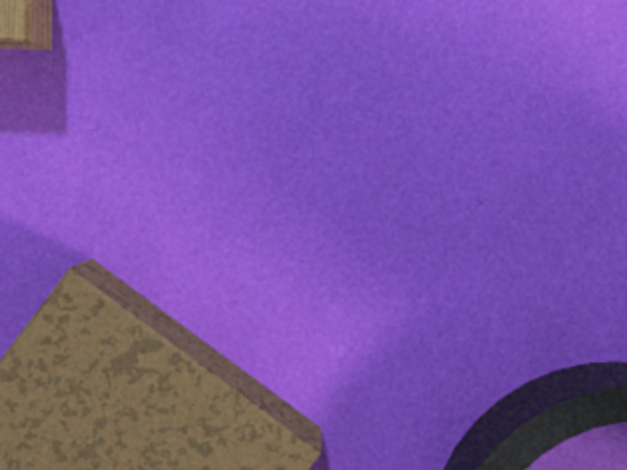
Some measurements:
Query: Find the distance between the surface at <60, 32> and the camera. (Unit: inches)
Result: Estimated at 8.8 inches.
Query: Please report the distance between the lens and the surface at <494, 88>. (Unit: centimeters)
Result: 22.4 centimeters, roughly.
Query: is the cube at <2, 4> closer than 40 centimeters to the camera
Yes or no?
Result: yes
